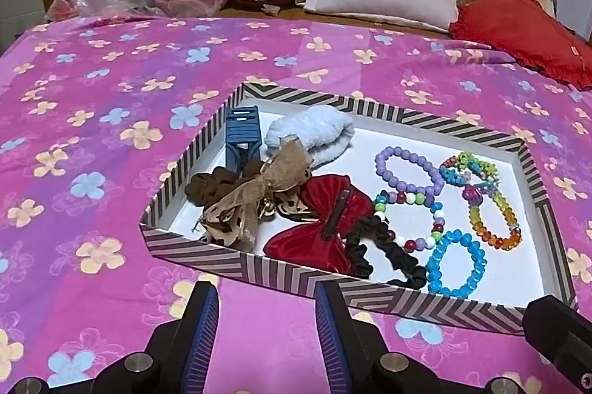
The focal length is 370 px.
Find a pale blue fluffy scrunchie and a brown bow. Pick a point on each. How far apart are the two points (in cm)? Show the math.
Pale blue fluffy scrunchie: at (323, 129), depth ≈ 34.4 cm
Brown bow: at (286, 170), depth ≈ 29.1 cm
Gap in the image plane ≈ 5.7 cm
Depth gap = 34.4 - 29.1 = 5.3 cm
Straight-line distance = √(gap in the image plane² + depth gap²) = √(5.7² + 5.3²) = 7.8 cm
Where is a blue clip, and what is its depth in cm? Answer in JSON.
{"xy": [242, 129], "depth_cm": 31.7}
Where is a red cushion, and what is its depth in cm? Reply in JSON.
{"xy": [505, 20], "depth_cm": 67.5}
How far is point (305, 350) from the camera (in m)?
0.226
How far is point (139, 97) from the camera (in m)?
0.466
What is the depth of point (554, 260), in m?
0.242
